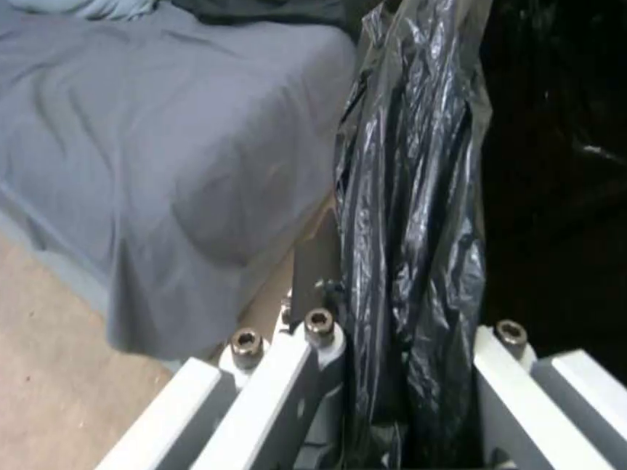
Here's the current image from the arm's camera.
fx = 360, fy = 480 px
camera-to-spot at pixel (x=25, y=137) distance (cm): 49.5
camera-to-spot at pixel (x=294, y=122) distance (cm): 57.9
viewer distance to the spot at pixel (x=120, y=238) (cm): 39.3
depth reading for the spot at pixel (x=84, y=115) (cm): 52.6
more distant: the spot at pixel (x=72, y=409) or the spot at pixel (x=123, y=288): spot at pixel (x=72, y=409)
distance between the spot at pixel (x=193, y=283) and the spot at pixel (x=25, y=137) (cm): 30.9
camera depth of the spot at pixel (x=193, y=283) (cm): 43.1
